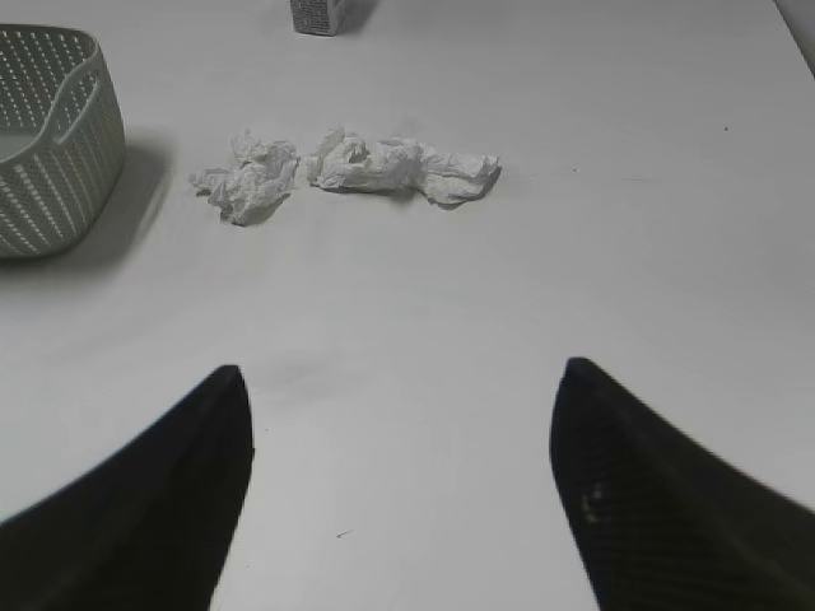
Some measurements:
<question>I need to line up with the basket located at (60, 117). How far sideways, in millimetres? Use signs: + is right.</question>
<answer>-211</answer>
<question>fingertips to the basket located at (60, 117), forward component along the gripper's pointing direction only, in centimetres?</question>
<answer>31.2</answer>
